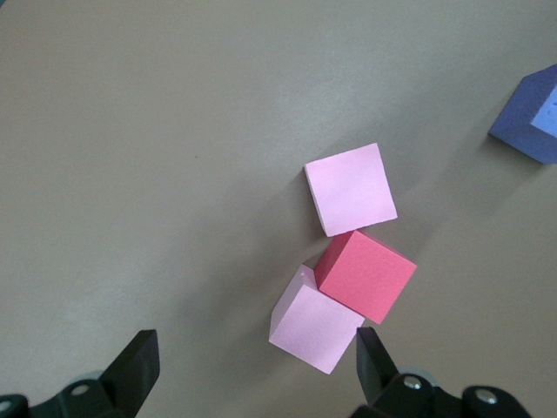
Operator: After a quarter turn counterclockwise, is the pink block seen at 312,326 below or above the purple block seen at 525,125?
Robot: Below.
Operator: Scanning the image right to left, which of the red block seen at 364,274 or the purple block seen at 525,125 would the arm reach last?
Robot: The red block.
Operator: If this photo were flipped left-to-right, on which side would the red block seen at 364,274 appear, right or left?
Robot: Left.
